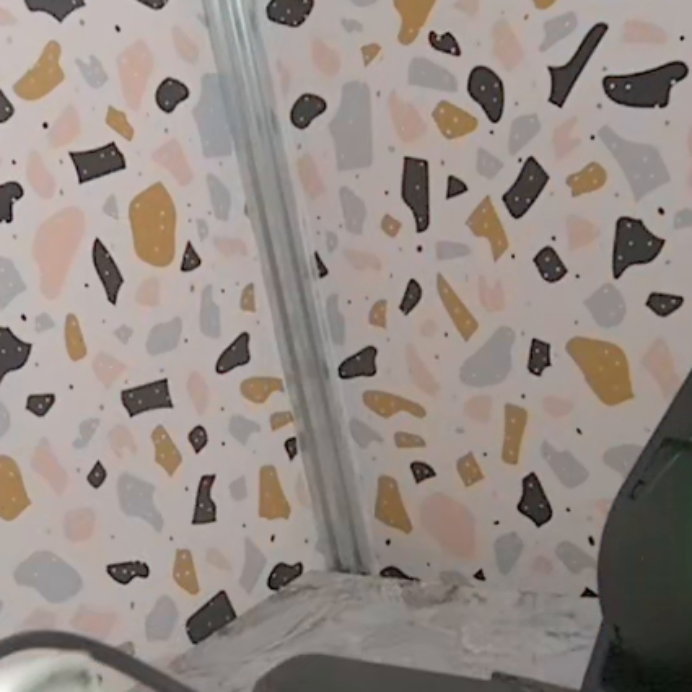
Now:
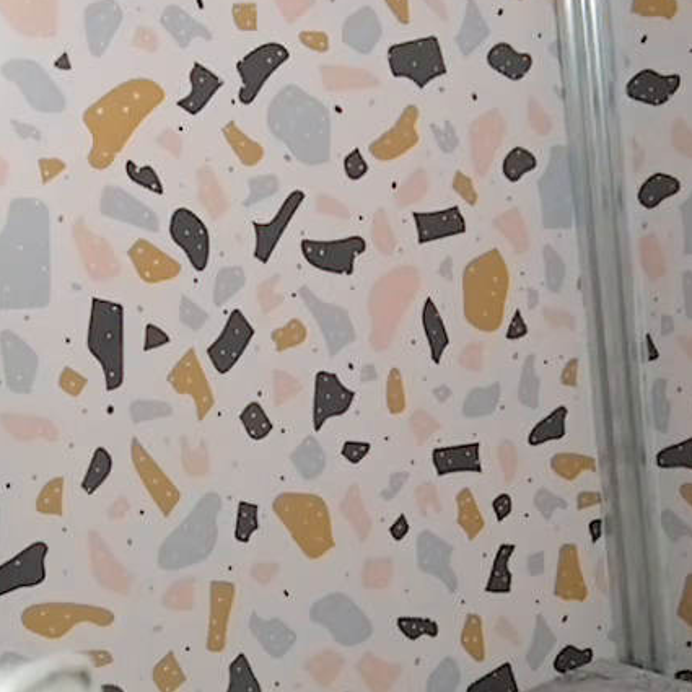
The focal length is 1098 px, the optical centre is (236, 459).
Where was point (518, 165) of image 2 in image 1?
[171, 95]
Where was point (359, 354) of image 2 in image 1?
[31, 304]
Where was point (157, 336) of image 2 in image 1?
out of view
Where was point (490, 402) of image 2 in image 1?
[174, 337]
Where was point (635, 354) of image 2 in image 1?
[306, 272]
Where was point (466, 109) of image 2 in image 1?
[110, 42]
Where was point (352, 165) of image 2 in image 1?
out of view
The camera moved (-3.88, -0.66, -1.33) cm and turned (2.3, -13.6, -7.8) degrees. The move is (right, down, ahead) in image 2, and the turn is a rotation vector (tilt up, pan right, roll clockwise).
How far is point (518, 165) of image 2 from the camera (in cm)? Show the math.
Same point in image 1: (171, 95)
Lens distortion: small, but non-square pixels can throw off triangulation
Depth: about 94.1 cm
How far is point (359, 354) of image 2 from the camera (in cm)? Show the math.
Same point in image 1: (31, 304)
Lens distortion: small, but non-square pixels can throw off triangulation
Depth: about 87.2 cm
